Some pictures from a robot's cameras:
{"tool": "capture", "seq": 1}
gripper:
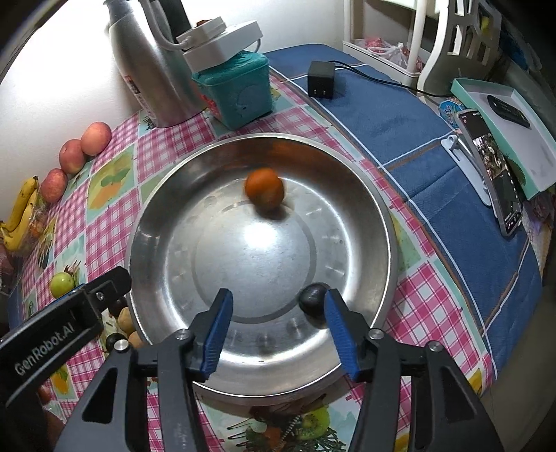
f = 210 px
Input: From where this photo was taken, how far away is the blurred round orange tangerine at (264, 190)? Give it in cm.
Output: about 18 cm
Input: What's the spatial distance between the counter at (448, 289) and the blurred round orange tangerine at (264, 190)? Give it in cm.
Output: about 20 cm
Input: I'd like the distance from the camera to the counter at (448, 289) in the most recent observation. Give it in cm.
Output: about 15 cm
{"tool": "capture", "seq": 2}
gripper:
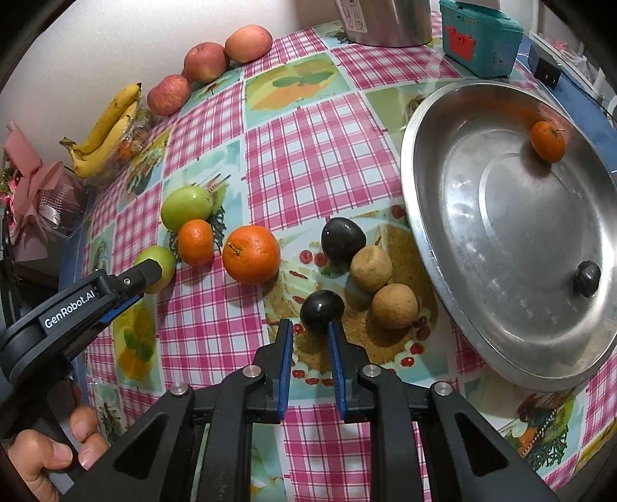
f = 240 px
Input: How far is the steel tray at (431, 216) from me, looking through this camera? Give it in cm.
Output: about 12 cm
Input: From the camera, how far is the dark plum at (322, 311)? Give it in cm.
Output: about 13 cm
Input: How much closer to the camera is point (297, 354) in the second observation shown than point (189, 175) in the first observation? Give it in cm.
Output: 5 cm
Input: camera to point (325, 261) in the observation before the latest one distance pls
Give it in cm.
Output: about 18 cm
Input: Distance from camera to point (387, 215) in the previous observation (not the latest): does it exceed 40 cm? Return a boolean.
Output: false
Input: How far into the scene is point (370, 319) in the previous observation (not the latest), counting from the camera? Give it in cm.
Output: about 13 cm
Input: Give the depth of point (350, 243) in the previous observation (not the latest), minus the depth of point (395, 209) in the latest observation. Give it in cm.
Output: 3 cm
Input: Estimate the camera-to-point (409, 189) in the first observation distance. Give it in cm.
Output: about 19 cm
